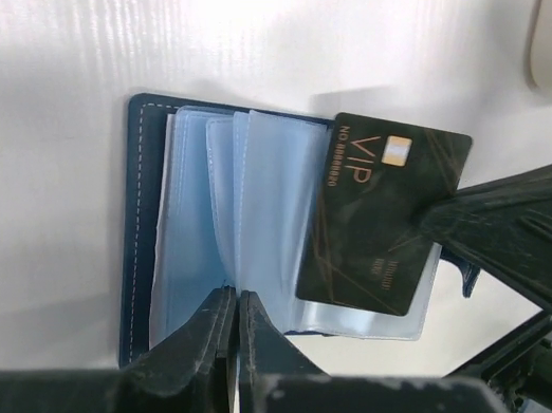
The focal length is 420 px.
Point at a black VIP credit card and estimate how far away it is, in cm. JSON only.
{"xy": [388, 169], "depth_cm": 16.8}
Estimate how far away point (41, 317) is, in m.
0.137
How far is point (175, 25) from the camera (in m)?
0.132
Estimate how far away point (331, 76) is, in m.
0.174
